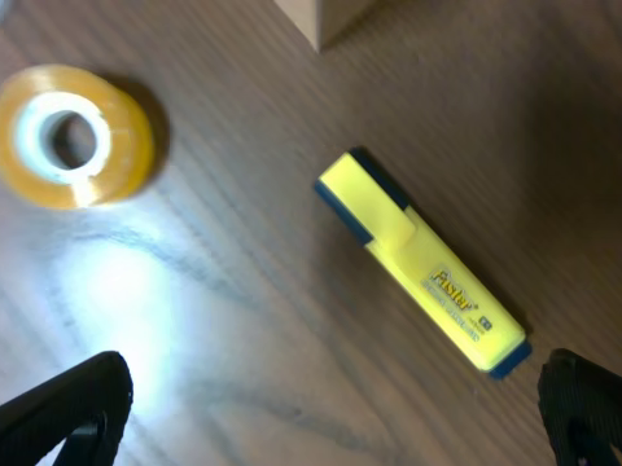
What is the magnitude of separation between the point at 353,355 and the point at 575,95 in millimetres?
150

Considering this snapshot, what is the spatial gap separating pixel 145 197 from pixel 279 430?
4.65 inches

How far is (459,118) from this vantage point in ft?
0.582

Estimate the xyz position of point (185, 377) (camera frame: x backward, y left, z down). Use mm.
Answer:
(-188, 55, 64)

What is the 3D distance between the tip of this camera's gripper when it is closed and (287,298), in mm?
91

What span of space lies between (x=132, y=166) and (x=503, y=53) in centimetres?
16.2

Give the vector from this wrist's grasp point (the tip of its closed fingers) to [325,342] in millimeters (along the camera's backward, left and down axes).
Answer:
(-91, -2, 14)

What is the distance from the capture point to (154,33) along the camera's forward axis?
0.176m

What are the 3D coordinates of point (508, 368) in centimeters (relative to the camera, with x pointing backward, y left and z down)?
(-17.5, -8.5, 5.8)

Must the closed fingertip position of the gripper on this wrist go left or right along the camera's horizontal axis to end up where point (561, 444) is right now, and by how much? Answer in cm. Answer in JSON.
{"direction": "right", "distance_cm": 4.7}

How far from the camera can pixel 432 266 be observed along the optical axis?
0.170 meters

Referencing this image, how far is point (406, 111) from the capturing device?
0.177 metres

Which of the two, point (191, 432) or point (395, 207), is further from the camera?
point (191, 432)

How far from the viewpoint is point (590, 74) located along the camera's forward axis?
175 mm

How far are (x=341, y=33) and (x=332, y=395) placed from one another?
0.157 meters

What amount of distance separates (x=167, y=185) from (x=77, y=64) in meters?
0.062

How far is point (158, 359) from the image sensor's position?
0.615 ft

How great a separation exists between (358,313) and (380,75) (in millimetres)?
103

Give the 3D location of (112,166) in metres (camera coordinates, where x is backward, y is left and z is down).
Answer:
(-0.166, 0.077, -0.026)

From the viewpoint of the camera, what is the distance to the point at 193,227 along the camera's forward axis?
0.598 ft

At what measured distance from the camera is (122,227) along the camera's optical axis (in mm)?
183

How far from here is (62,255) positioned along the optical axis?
18.4 cm

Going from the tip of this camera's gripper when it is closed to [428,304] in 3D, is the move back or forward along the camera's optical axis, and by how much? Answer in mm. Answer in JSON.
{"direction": "forward", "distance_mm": 78}
